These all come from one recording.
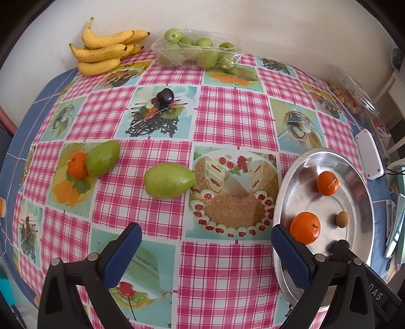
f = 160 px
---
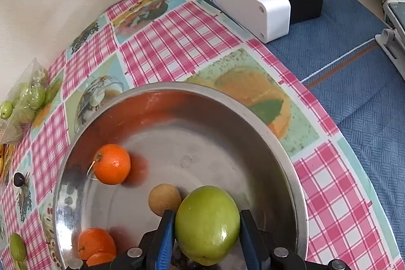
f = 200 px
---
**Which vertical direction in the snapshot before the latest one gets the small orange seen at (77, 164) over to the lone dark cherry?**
up

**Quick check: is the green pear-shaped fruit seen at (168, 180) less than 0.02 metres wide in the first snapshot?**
nope

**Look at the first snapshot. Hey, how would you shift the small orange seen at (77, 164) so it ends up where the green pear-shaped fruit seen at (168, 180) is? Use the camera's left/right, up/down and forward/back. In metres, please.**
right by 0.138, down by 0.020, back by 0.005

